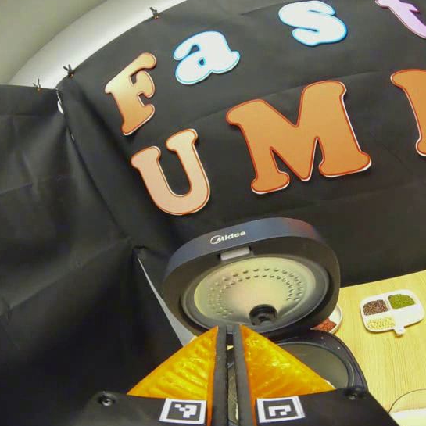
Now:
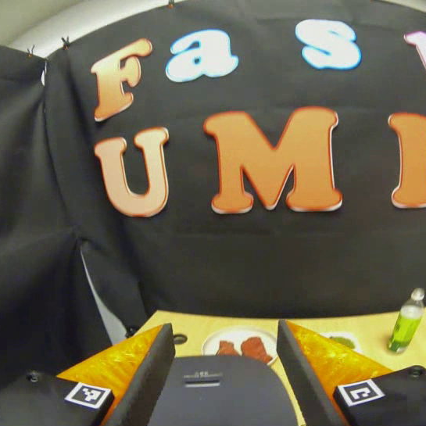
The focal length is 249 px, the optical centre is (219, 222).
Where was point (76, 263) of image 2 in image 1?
[136, 271]
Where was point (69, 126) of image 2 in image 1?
[101, 145]
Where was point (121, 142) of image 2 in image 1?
[154, 150]
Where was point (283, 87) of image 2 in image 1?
[286, 68]
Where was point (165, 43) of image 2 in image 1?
[166, 52]
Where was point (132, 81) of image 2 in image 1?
[148, 93]
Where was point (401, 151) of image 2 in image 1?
[411, 105]
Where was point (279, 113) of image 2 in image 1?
[291, 93]
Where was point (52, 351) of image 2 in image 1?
[126, 358]
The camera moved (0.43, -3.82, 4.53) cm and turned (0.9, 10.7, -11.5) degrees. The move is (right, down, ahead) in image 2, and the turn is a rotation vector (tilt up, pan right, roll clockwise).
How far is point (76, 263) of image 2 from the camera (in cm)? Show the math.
In image 1: (136, 271)
Lens distortion: too large to triangulate
Depth by eye ≈ 94.8 cm
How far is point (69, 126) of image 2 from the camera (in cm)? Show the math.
In image 1: (101, 145)
Lens distortion: too large to triangulate
Depth by eye ≈ 82.5 cm
